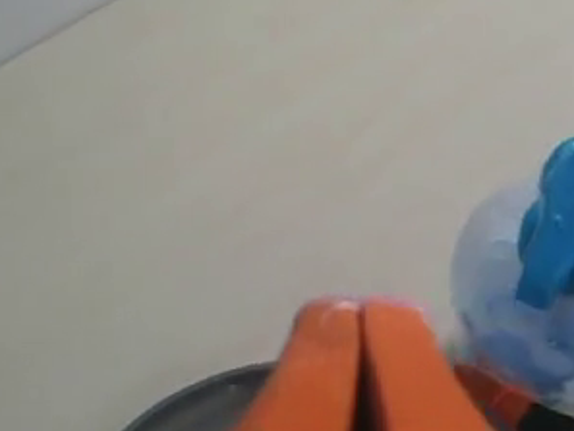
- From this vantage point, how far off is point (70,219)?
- 59.2 centimetres.
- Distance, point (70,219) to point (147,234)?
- ~4.9 centimetres
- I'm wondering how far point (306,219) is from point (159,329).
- They're about 10.6 centimetres apart.
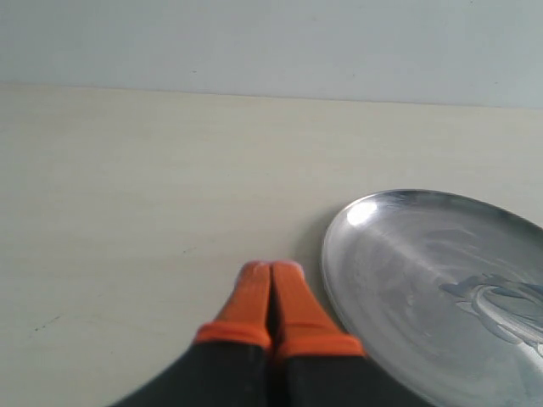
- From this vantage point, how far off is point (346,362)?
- 7.2 centimetres.
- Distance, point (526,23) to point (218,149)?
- ~50.6 centimetres
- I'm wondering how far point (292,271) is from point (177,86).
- They're about 57.7 centimetres apart.
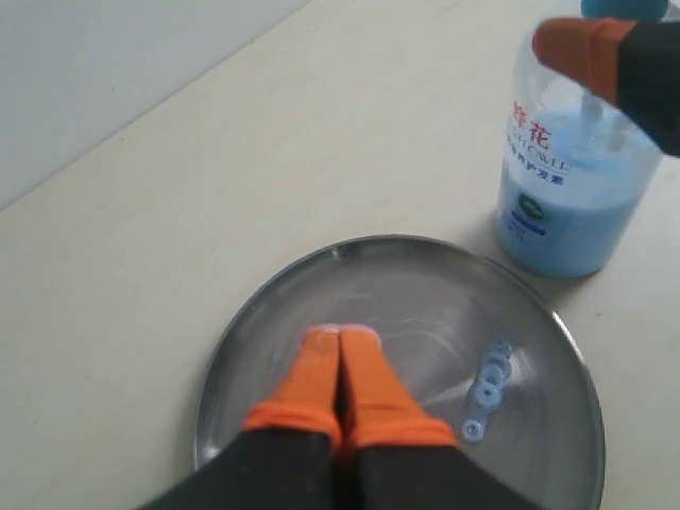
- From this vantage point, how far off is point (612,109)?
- 24.5 centimetres.
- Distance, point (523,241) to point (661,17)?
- ~16.3 centimetres
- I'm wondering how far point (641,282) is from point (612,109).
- They're about 17.2 centimetres apart.
